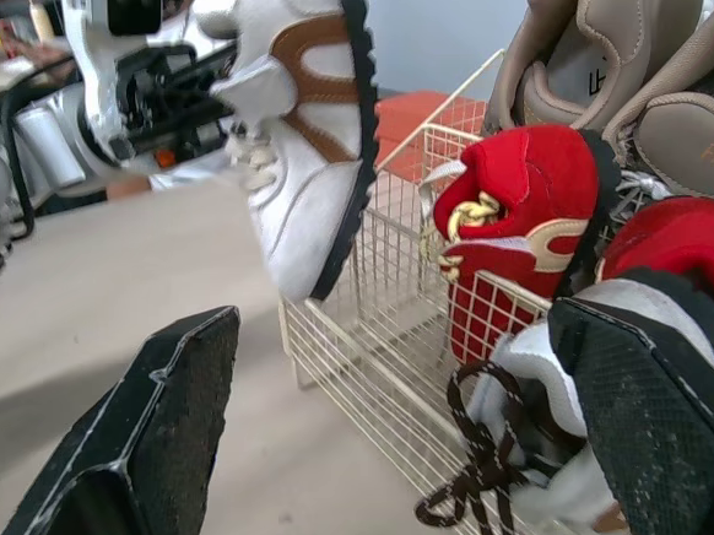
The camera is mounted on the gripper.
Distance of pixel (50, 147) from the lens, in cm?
27.6 cm
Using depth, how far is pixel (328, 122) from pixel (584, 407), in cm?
15.6 cm
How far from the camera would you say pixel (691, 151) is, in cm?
20.5 cm
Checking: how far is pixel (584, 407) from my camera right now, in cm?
9.2 cm
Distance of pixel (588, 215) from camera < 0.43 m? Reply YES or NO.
YES
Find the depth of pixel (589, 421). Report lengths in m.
0.090 m
